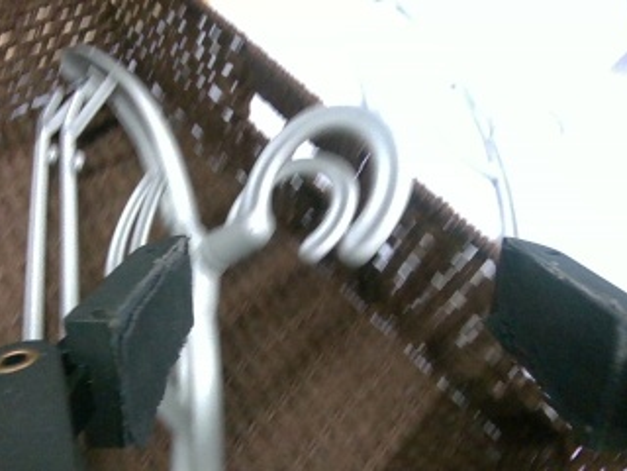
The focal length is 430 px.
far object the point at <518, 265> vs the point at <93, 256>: point at <93, 256>
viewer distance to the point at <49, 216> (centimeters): 26.3
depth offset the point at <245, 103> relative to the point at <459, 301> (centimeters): 4.9
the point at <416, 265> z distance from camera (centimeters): 21.0
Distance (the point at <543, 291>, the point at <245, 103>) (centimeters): 20.7
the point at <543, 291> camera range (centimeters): 8.3
